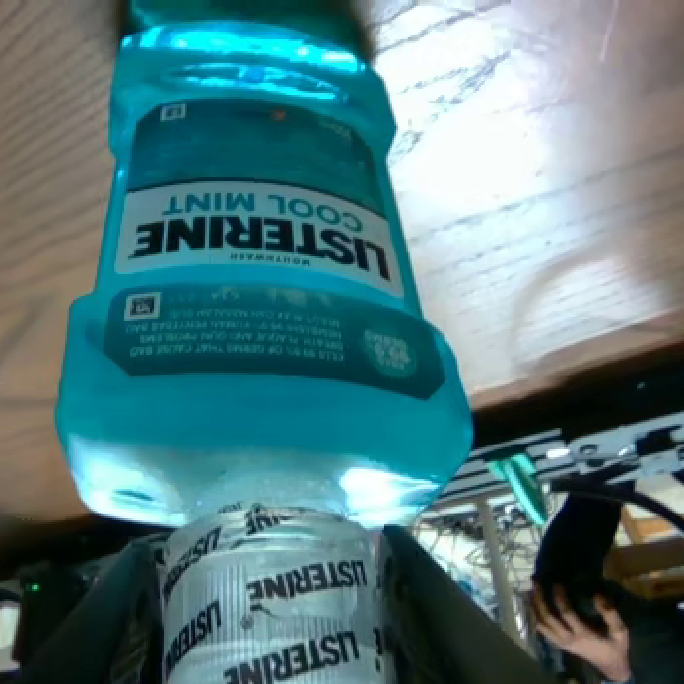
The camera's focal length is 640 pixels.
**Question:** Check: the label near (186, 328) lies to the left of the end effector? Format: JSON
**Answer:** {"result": true}

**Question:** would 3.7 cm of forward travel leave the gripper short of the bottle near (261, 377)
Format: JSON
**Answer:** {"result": false}

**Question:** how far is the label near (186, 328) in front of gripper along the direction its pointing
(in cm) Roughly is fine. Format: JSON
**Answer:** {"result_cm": 3}

